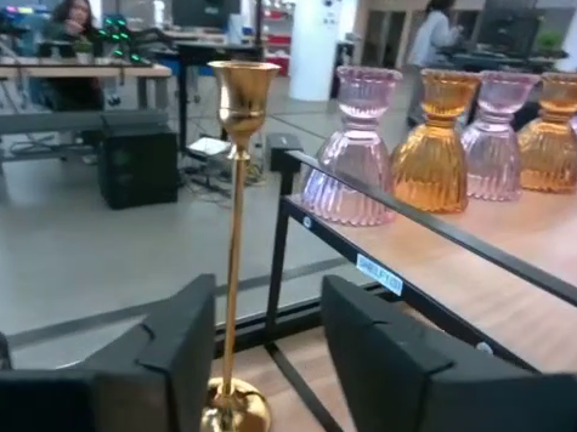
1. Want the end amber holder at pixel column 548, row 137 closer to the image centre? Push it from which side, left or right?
Right.
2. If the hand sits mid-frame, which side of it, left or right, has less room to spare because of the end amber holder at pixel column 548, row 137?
Right.
